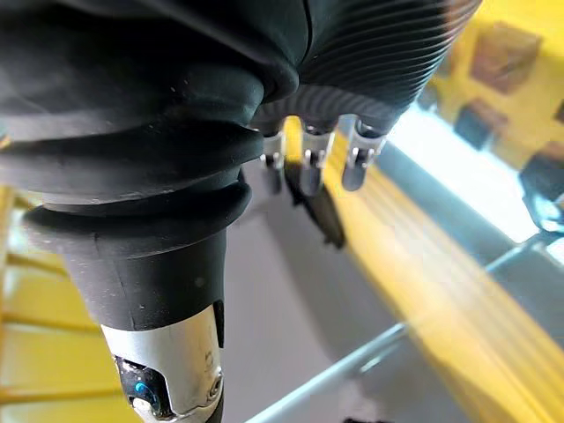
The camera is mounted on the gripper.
> depth of the point at 374,141
Answer in mm. No need to be exact.
147
> Which one is closer to the lens, the point at 169,181 or the point at 221,336, in this image?
point at 169,181
> Can you tell how far the point at 155,239 is from the camera in mm? No need to be exact.
61
> Judging from the image, how far is the point at 384,94 from the point at 155,239 in mm? No need to be exact.
93
> Tell me how far into the scene the point at 384,94 sits, measured from the camera. Answer in mm. No need to be exact.
98
